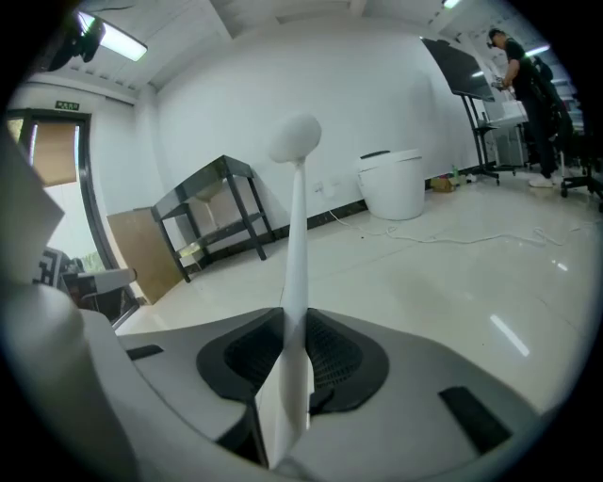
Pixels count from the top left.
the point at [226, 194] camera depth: 1.49 metres
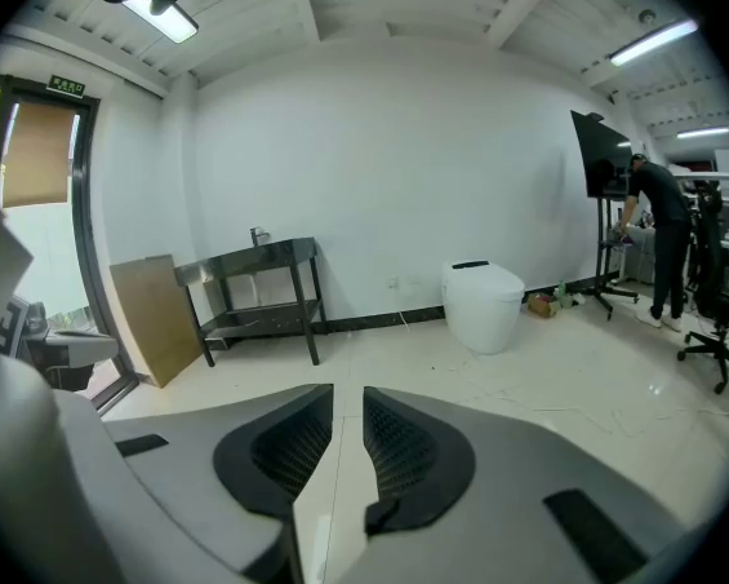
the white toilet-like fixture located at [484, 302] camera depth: 1.04 metres
